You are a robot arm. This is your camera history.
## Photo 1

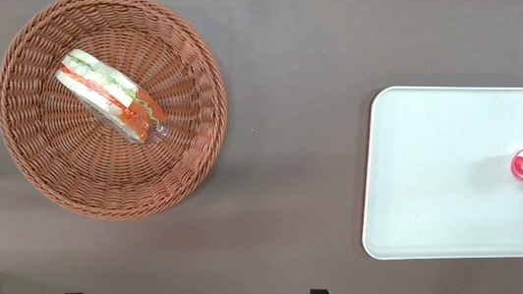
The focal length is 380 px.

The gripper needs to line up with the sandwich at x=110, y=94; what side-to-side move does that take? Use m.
left: 0.114 m
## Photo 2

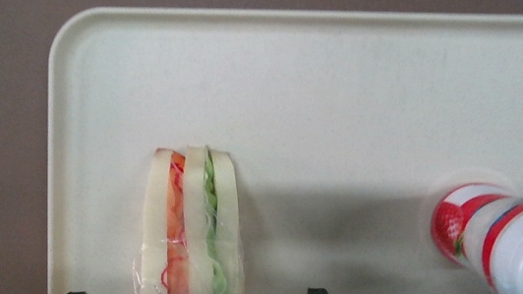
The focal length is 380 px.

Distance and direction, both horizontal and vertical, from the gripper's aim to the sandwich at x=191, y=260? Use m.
left: 0.003 m, up: 0.002 m
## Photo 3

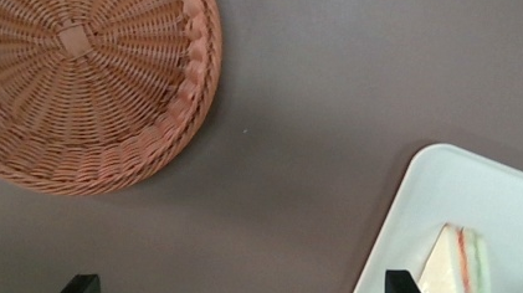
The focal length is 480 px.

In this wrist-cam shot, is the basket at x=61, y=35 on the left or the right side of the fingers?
left
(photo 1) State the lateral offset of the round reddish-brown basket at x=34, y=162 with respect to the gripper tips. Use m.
left: 0.240 m
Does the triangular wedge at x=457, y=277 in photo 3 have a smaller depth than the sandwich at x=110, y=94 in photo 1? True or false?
false
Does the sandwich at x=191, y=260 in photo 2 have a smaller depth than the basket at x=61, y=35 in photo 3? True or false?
true
